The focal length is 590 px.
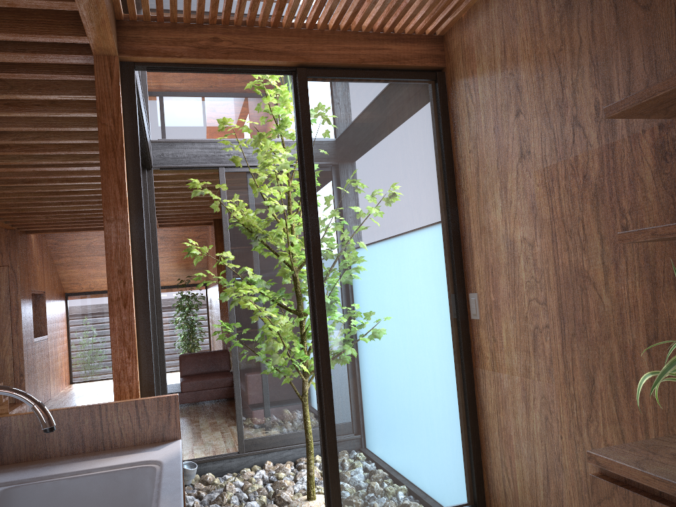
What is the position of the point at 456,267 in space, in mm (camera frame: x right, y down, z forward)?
(543, 54, 2916)

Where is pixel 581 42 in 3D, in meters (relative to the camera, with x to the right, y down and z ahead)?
(0.80, -0.73, 2.00)

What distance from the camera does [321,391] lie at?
2.70m

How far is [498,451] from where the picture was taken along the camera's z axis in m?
2.71

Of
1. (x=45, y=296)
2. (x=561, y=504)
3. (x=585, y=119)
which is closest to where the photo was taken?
(x=585, y=119)

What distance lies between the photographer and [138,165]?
8.43 feet

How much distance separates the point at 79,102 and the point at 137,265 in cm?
125

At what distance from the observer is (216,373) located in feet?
23.5

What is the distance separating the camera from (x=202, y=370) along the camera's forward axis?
7330 mm

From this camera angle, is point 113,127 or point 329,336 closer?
point 113,127

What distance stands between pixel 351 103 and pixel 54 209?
4.53 meters

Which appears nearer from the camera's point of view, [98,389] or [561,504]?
[561,504]

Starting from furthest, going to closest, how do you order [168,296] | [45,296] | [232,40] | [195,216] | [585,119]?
[168,296]
[45,296]
[195,216]
[232,40]
[585,119]

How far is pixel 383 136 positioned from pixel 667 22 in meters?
1.42

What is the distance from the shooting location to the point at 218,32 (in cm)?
266

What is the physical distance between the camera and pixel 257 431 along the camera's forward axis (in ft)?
15.2

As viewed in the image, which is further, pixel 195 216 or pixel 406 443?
pixel 195 216

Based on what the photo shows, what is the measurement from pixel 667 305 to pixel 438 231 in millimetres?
1322

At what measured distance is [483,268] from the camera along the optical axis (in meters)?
2.74

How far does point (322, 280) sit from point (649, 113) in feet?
5.19

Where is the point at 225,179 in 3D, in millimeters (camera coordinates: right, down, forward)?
(-985, -620, 4718)

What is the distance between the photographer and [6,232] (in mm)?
7210

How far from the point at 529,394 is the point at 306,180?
53.6 inches
